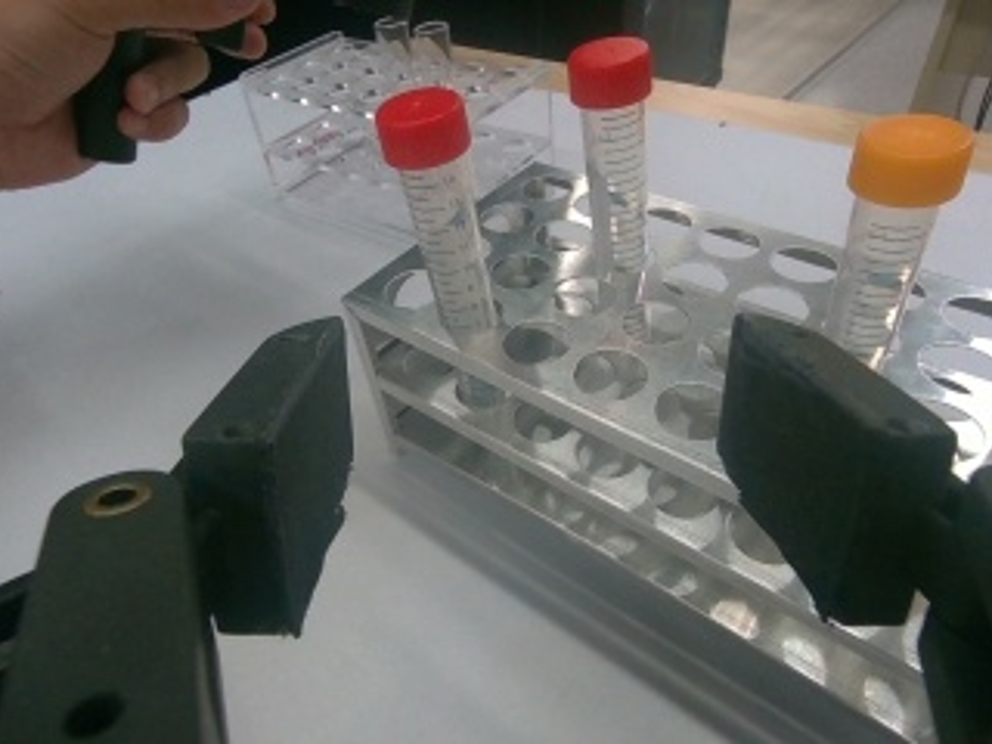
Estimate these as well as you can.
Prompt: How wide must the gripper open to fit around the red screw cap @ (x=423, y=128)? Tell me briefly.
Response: For the red screw cap @ (x=423, y=128), the width is 20 mm.

